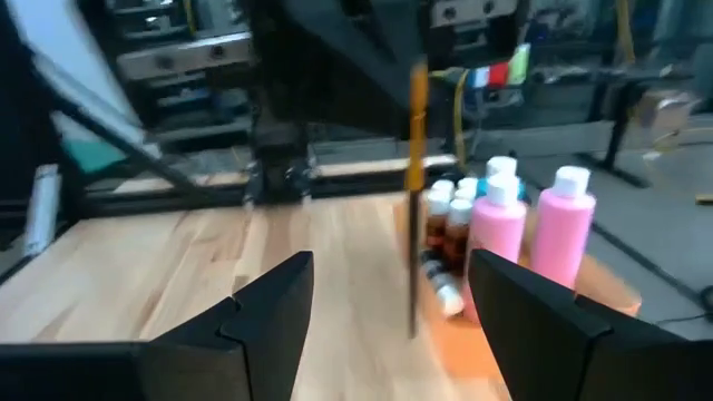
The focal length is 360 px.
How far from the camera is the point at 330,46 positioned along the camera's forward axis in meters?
0.11

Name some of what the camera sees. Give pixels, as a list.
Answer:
- thin paintbrush (414, 212)

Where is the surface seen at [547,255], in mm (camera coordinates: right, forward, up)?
(194, 379, -59)

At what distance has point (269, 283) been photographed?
0.08 metres

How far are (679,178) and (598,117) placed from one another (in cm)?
135.0

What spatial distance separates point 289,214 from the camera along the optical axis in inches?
25.44

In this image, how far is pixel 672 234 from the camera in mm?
2059

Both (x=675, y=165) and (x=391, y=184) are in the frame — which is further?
(x=675, y=165)

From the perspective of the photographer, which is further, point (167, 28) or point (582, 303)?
point (167, 28)

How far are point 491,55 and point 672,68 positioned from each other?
3087 millimetres

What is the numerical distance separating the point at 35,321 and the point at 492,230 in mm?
530

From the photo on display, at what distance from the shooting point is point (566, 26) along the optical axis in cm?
337.2

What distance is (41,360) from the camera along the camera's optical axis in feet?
0.11

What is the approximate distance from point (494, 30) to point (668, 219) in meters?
2.74

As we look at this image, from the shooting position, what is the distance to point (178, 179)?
65.7 cm

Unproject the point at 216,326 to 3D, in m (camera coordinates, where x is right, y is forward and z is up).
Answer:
(-0.025, 0.061, -0.022)

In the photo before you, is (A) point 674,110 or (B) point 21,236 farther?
(A) point 674,110

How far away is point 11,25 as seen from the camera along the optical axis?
515mm
